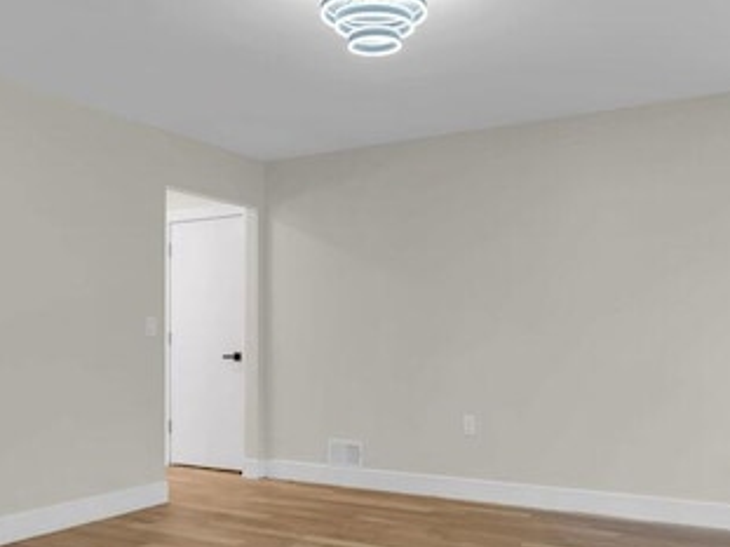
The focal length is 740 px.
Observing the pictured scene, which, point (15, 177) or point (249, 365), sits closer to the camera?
point (15, 177)

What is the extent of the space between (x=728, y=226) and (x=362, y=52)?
233 cm

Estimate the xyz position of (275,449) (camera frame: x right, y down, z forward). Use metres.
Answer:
(-0.67, 1.35, 5.62)

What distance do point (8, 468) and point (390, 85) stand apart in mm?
2884

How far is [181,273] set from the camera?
6.50m

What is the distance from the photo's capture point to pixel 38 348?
420 cm

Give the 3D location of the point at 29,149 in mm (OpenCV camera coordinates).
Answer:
(-1799, -652, 4280)

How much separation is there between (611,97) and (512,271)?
1.19 meters

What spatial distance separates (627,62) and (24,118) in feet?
10.4

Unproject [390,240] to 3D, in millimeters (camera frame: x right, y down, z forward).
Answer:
(195, -216, 5252)

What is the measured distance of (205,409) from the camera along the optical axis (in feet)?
20.5

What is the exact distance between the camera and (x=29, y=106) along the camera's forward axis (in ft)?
14.1

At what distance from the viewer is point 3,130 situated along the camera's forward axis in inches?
164

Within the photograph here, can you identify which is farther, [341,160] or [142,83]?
[341,160]

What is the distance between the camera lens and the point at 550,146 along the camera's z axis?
4.67 meters

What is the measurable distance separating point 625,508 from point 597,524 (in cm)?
27

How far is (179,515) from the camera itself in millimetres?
4457

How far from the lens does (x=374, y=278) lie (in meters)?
5.31

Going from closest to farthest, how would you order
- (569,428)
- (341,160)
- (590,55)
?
(590,55) < (569,428) < (341,160)

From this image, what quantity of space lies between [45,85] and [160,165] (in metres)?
0.93

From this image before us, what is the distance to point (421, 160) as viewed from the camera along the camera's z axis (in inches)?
205

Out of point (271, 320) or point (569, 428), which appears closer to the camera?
point (569, 428)

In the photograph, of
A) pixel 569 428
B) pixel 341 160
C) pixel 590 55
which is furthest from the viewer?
pixel 341 160
